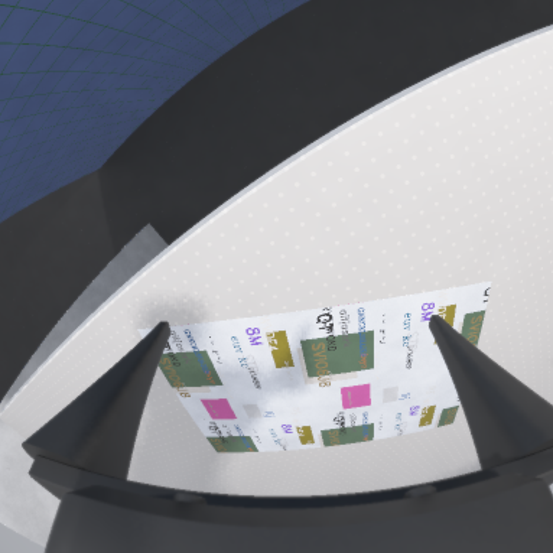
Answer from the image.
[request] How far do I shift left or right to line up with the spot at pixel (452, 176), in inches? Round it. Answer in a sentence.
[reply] I need to move sideways to line up with the spot at pixel (452, 176), and the move is 4 in to the right.
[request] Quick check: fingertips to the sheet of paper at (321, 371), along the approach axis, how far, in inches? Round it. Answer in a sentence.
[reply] The approach depth from the fingertips to the sheet of paper at (321, 371) is about 4 in.
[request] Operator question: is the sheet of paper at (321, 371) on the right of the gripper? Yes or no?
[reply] Yes
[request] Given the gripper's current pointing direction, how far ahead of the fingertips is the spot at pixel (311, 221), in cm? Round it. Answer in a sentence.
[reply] Only counting the approach direction, the spot at pixel (311, 221) is forward of the fingertip plane by 11 cm.
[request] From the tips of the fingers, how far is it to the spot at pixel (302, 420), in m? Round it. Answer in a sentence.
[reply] The spot at pixel (302, 420) lies roughly 0.25 m from the fingertips.
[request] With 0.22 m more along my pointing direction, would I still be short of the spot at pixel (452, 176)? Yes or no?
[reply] No
